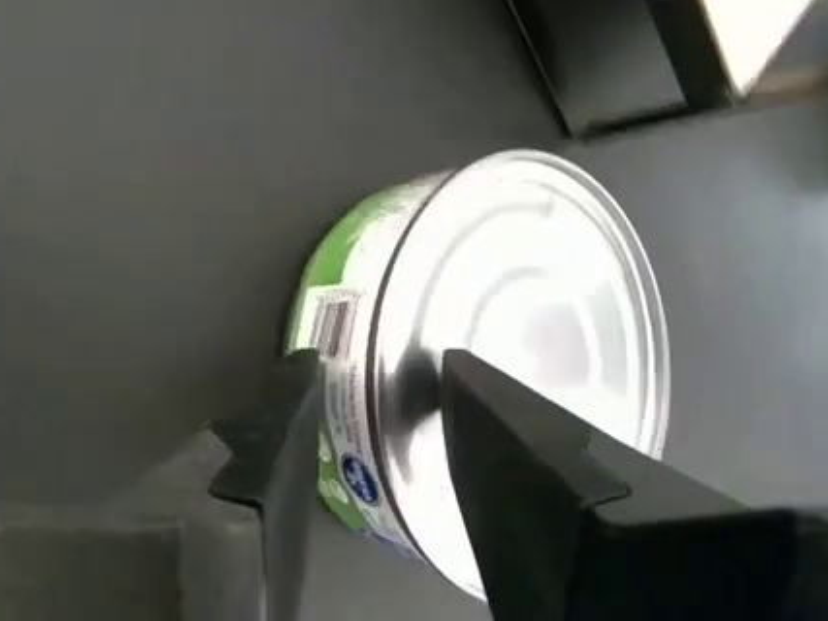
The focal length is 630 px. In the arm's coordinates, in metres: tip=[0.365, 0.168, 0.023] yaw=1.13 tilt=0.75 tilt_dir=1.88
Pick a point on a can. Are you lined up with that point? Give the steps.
Can: at (481, 261)
Spot straight below the gripper: (379, 388)
Offset right in the image ≈ 0.020 m
Offset up in the image ≈ 0.024 m
Image right, in the arm's axes = (cos(yaw), sin(yaw)) = (cos(1.13), sin(1.13)) = (0.427, 0.904)
Image up, in the arm's axes = (-sin(yaw), cos(yaw)) = (-0.904, 0.427)
Move = offset right * image right + offset up * image up = 0.020 * (0.427, 0.904) + 0.024 * (-0.904, 0.427) = (-0.013, 0.028) m
Target = tip + move = (0.365, 0.168) + (-0.013, 0.028) = (0.352, 0.196) m
Length of the move = sqrt((-0.013)^2 + 0.028^2) = 0.031 m
Lined up (within 0.02 m)? 0.031 >= 0.02, so no
